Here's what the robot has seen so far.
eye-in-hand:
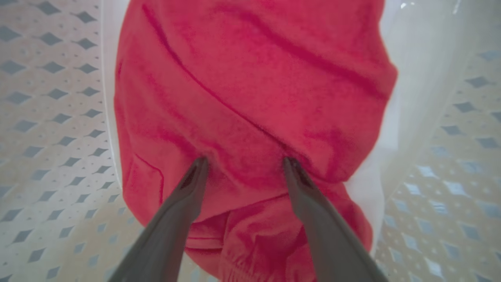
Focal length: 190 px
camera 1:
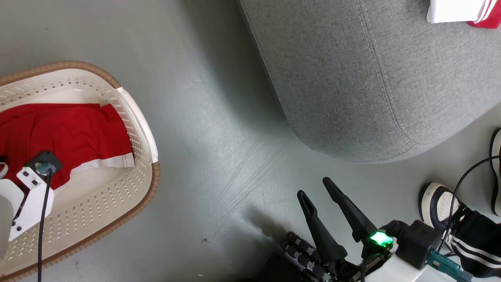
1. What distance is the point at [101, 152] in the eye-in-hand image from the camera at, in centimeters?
Around 13.5 cm.
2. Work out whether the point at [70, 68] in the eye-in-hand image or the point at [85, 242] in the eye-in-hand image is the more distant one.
The point at [85, 242] in the eye-in-hand image lies farther out.
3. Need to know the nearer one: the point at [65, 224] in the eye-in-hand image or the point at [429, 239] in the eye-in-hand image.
The point at [429, 239] in the eye-in-hand image, it seems.
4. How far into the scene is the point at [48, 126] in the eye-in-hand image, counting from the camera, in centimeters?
Its depth is about 10.0 cm.
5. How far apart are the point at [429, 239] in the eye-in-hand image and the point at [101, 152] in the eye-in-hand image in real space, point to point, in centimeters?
That's roughly 19.6 cm.
